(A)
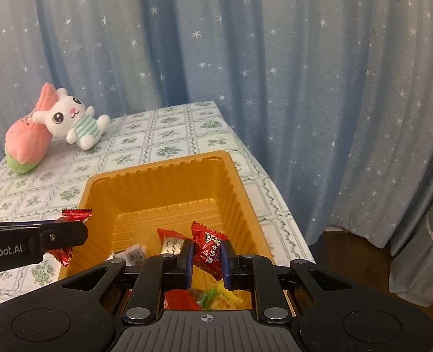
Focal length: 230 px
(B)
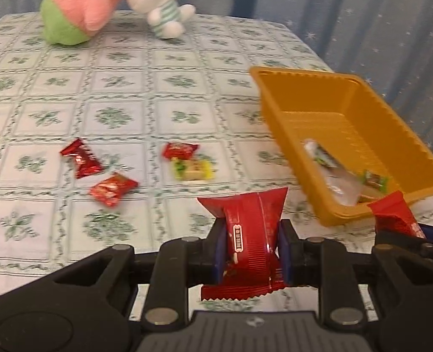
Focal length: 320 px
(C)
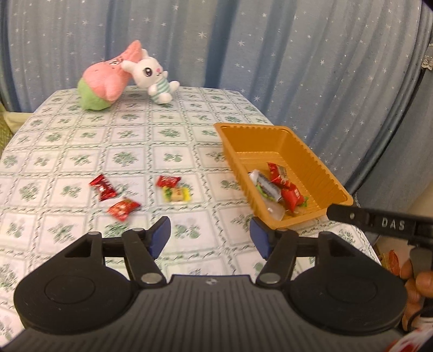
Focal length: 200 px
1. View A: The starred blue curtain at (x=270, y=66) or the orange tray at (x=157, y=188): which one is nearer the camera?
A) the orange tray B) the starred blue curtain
A
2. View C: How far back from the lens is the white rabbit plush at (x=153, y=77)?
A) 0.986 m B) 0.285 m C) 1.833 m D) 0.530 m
D
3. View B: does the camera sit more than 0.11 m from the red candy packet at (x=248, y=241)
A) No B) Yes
B
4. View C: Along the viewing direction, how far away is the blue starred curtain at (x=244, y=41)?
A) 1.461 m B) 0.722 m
B
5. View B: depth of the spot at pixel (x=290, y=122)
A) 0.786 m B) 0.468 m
B
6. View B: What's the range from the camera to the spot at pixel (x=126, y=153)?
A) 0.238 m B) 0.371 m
B
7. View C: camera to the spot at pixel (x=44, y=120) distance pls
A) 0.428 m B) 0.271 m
A
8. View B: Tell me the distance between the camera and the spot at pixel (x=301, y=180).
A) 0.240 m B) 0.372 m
B
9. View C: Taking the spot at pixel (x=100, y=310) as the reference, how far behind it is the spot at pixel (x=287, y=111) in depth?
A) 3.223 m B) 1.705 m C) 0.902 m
C
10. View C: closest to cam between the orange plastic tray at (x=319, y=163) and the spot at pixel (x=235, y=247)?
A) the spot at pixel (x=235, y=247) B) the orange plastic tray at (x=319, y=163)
A
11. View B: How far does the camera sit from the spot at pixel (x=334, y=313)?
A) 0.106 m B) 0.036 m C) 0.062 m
C
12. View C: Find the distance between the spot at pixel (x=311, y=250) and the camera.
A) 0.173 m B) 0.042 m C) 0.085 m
C
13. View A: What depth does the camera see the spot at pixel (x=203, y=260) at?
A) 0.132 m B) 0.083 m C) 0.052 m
A
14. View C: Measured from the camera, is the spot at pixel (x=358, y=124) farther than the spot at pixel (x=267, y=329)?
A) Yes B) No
A
